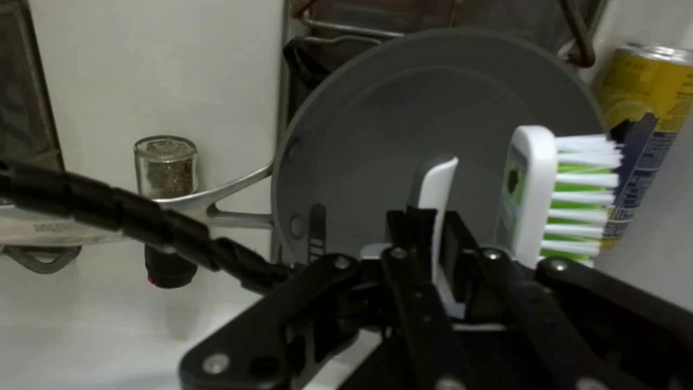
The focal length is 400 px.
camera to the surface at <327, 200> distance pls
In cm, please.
29 centimeters
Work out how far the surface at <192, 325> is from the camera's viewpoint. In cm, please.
42 centimeters
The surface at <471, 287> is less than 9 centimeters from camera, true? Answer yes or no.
No
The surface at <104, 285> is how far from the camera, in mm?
390 millimeters
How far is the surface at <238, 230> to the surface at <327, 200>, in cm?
12 centimeters
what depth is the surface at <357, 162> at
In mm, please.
281 millimeters
